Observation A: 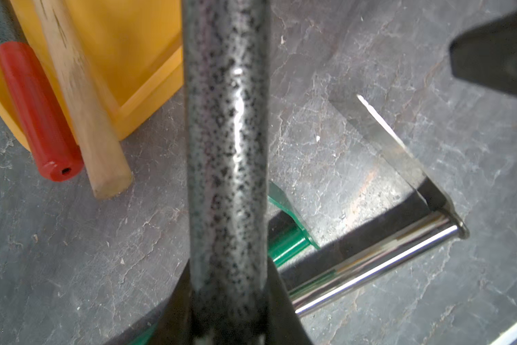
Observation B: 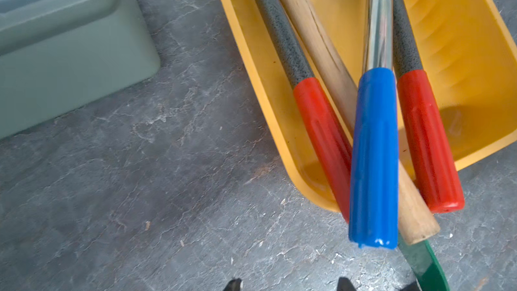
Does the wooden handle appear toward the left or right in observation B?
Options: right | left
right
